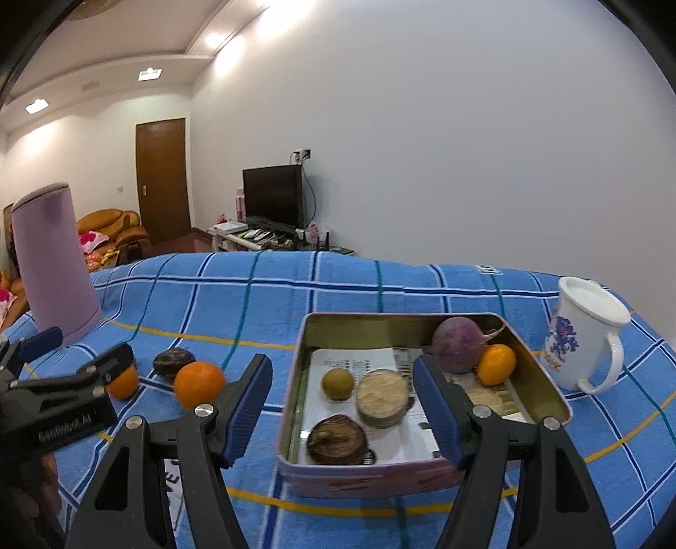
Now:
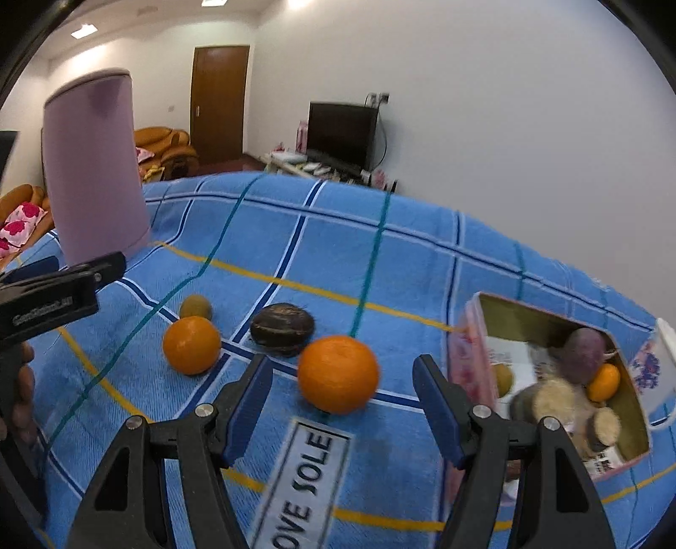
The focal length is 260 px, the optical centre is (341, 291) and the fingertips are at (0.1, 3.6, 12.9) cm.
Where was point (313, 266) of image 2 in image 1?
[204, 320]
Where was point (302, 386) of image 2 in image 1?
[177, 395]
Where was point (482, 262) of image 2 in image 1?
[338, 288]
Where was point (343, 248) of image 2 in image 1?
[224, 302]
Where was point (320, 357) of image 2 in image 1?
[183, 373]
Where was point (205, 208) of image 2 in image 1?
[134, 289]
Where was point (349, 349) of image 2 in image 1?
[201, 366]
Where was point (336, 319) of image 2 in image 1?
[216, 356]
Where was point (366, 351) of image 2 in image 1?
[215, 368]
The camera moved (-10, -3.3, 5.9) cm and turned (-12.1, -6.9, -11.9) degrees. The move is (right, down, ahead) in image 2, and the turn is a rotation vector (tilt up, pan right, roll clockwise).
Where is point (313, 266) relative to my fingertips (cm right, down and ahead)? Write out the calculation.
Match in image 1: (204, 320)
Lens distortion: too large to triangulate
Depth ≈ 23.3 cm
Right of the camera = (x − centre x) × depth ÷ focal length = (313 − 341) × 23.3 ÷ 260 = -2.5 cm
Down from the camera = (y − centre y) × depth ÷ focal length = (266 − 291) × 23.3 ÷ 260 = -2.2 cm
Offset = (right, down, depth) − fingertips = (-2.5, -2.2, 23.3) − (0.1, 3.6, 12.9) = (-2.6, -5.8, 10.4) cm
Between the fingers? no
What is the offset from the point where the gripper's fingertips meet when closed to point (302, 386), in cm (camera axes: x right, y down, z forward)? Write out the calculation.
Match in image 1: (177, 395)
Lens distortion: too large to triangulate
Depth ≈ 13.6 cm
Right of the camera ≈ -2.2 cm
Down from the camera ≈ 5.3 cm
Offset = (right, down, depth) − fingertips = (-2.2, 5.3, 13.6) − (0.1, 3.6, 12.9) = (-2.3, 1.7, 0.7) cm
Between the fingers? maybe
